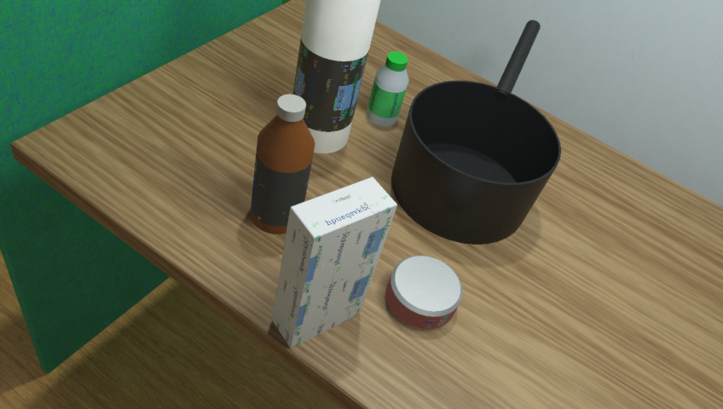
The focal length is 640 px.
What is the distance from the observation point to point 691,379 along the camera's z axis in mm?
748

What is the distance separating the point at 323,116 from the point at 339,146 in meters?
0.068

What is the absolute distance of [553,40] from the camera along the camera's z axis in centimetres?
117.0

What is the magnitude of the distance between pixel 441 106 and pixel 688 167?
0.550 metres

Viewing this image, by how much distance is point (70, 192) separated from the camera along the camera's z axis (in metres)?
0.773

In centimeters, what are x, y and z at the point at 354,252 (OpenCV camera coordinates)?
(-0.7, 4.6, 60.6)

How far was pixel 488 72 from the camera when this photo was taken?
128.3 centimetres

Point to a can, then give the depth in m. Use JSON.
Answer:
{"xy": [424, 292], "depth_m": 0.716}

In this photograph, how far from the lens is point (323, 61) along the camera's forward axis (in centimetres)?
78.4

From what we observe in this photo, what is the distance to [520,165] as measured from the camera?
2.986ft

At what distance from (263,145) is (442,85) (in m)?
0.294

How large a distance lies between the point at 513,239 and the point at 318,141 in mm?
295

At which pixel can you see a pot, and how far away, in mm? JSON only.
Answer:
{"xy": [478, 148], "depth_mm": 951}

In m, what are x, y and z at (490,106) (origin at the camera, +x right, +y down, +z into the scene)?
(0.182, -0.139, 0.899)

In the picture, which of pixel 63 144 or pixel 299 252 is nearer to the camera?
pixel 299 252

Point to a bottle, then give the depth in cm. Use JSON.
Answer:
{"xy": [388, 90], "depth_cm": 91.3}

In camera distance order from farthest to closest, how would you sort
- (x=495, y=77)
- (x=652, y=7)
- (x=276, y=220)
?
(x=495, y=77) > (x=652, y=7) > (x=276, y=220)

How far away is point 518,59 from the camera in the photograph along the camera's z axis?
918 millimetres

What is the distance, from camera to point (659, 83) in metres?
1.103

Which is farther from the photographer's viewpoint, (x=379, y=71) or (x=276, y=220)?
(x=379, y=71)
